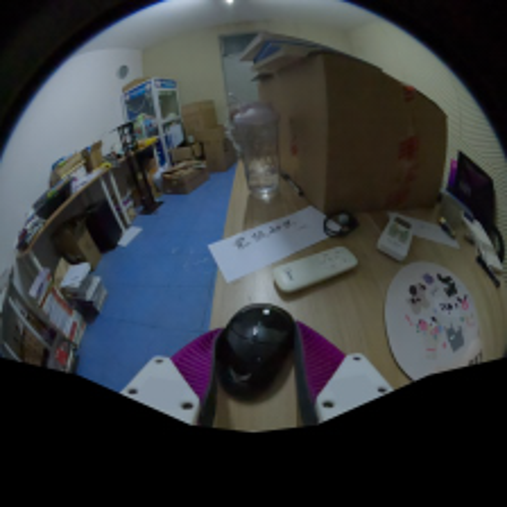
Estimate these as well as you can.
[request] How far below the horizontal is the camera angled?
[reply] 42 deg
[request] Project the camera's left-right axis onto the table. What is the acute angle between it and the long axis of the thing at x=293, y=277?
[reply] 17 deg
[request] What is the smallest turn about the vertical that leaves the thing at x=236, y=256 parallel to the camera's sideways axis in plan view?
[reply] 27 deg
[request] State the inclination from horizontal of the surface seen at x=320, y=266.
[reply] 1 deg
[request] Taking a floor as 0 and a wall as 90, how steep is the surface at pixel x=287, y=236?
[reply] 1 deg
